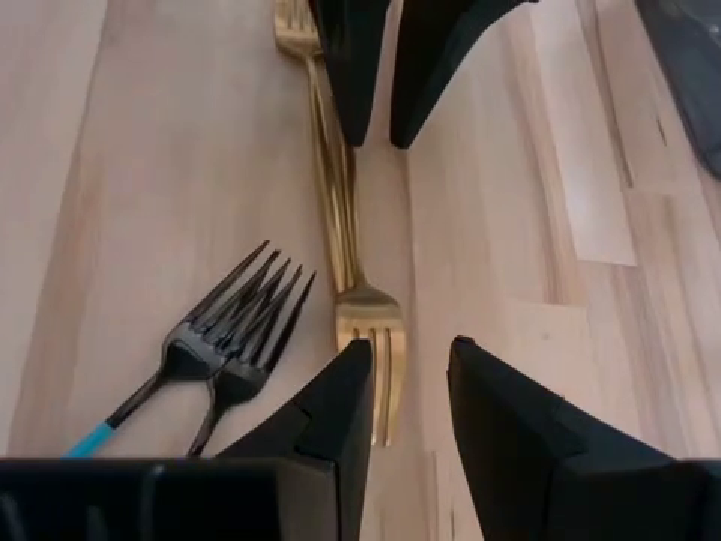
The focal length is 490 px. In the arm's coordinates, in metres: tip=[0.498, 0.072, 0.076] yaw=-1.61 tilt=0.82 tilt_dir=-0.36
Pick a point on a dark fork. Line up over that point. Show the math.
Dark fork: at (224, 331)
Going straight down, the gripper lands at: (328, 407)
Error right in the picture ≈ -0.041 m
Error up in the picture ≈ 0.023 m
Picture right, in the arm's axes = (cos(yaw), sin(yaw)) = (cos(-1.61), sin(-1.61)) = (-0.039, -0.999)
Picture up, in the arm's axes = (-sin(yaw), cos(yaw)) = (0.999, -0.039)
Move = error right · picture right + error up · picture up = -0.041 · (-0.039, -0.999) + 0.023 · (0.999, -0.039) = (0.025, 0.040) m
Target = tip + move = (0.498, 0.072) + (0.025, 0.040) = (0.523, 0.112) m
Length of the move = √(0.025² + 0.040²) = 0.047 m
Lined up to begin with (within 0.02 m)? 0.047 ≥ 0.02, so no
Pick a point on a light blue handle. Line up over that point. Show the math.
Light blue handle: at (104, 436)
Going straight down, the gripper lands at: (328, 407)
Error right in the picture ≈ -0.073 m
Error up in the picture ≈ -0.014 m
Picture right, in the arm's axes = (cos(yaw), sin(yaw)) = (cos(-1.61), sin(-1.61)) = (-0.039, -0.999)
Picture up, in the arm's axes = (-sin(yaw), cos(yaw)) = (0.999, -0.039)
Move = error right · picture right + error up · picture up = -0.073 · (-0.039, -0.999) + (-0.014) · (0.999, -0.039) = (-0.011, 0.073) m
Target = tip + move = (0.498, 0.072) + (-0.011, 0.073) = (0.487, 0.145) m
Length of the move = √((-0.011)² + 0.073²) = 0.074 m
Lined up to begin with (within 0.02 m)? 0.074 ≥ 0.02, so no
